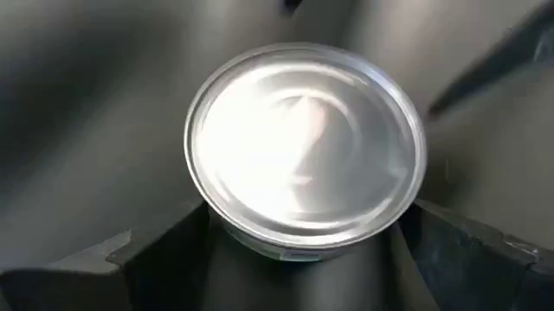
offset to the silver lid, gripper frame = Left: 0.1 inches, up: 1.1 inches and back: 0.2 inches
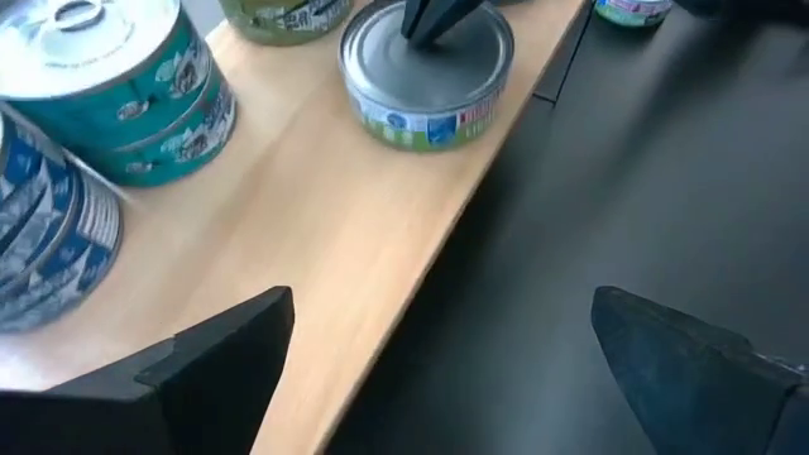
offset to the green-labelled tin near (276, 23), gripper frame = Left: 3.4 inches, up: 3.5 inches and forward: 6.4 inches
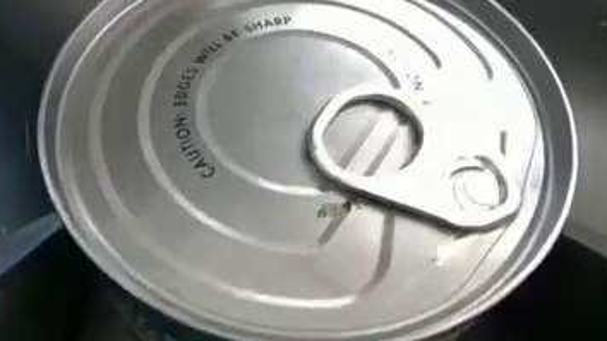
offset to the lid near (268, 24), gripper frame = Left: 0.3 inches, up: 1.6 inches and forward: 0.2 inches
